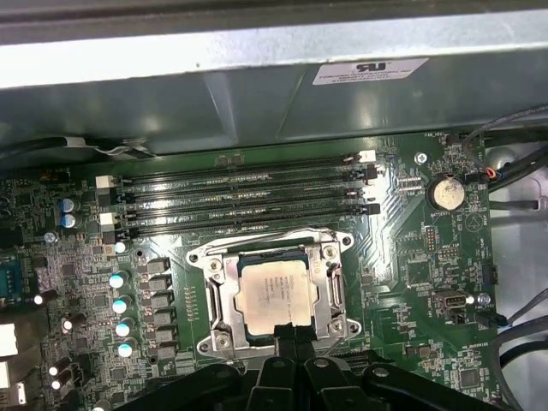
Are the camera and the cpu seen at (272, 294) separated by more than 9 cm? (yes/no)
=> yes
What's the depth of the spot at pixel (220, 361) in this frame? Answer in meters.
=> approx. 0.213 m
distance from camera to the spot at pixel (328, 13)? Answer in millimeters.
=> approx. 58 mm
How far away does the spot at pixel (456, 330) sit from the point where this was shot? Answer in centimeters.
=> approx. 22.2 cm
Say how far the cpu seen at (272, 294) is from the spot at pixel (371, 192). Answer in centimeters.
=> approx. 8.4 cm
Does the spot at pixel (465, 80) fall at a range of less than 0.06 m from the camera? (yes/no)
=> no
